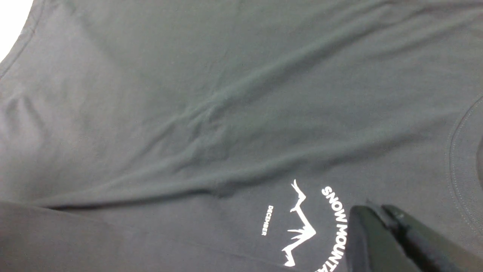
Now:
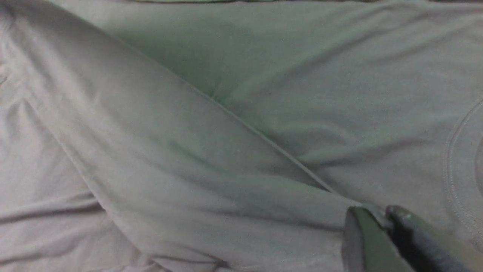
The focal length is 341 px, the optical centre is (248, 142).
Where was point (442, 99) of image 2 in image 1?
[443, 94]
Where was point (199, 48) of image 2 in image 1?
[199, 43]
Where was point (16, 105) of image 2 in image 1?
[14, 101]
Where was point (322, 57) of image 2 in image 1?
[323, 52]
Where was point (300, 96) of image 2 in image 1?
[301, 92]
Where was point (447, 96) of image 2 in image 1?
[449, 92]
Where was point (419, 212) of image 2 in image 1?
[421, 208]
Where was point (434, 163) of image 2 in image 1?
[436, 159]
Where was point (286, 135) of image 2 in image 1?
[287, 131]
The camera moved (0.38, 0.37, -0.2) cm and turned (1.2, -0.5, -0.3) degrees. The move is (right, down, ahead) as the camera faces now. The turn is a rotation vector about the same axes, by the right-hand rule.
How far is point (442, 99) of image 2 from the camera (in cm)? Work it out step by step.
In image 1: (443, 94)
Lens distortion: small
Corrected for the turn = (443, 94) rotated by (-1.2, 0.5, 0.3) degrees = (447, 102)
Disparity in x = 447 - 442 = 5 px, too small to triangulate
Estimated depth ≈ 33.0 cm
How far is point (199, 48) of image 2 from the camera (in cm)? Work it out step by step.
In image 1: (199, 43)
Lens distortion: small
Corrected for the turn = (199, 43) rotated by (-1.2, 0.5, 0.3) degrees = (203, 51)
Disparity in x = 203 - 199 = 4 px, too small to triangulate
Estimated depth ≈ 42.1 cm
